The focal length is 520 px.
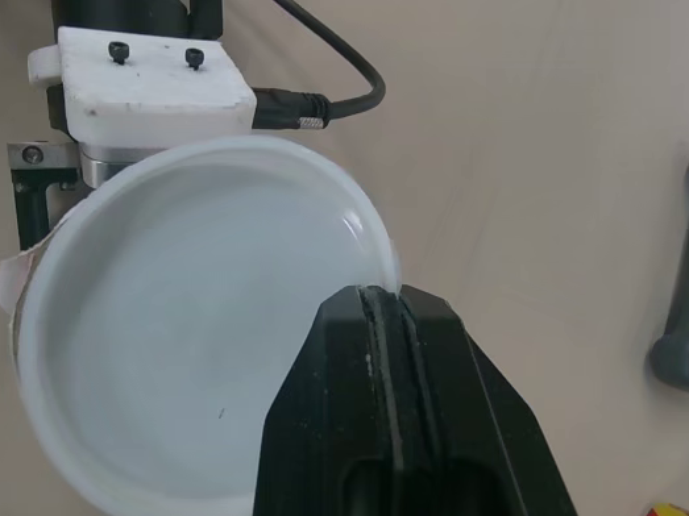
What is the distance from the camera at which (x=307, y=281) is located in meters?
0.11

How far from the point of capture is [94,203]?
0.285 ft

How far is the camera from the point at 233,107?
5.76 inches

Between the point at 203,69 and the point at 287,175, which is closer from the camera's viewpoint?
the point at 287,175

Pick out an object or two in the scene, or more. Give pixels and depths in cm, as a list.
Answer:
- lid (175, 328): 10.2 cm

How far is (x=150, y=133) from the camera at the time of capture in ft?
0.46

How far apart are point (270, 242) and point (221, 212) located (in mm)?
11

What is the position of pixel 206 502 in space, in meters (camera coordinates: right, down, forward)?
(-0.026, 0.046, 0.097)

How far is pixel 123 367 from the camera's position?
97mm

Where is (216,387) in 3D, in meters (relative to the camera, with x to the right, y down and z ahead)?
(-0.026, 0.026, 0.104)

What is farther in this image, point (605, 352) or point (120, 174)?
point (605, 352)

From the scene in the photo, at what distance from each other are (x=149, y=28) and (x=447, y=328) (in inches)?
6.78

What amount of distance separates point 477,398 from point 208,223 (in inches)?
2.40

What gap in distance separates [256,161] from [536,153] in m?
0.32

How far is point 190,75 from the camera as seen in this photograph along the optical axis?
15.1 cm

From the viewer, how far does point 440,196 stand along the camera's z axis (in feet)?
1.08

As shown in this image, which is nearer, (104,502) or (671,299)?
(104,502)

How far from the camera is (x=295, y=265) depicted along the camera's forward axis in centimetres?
10.6
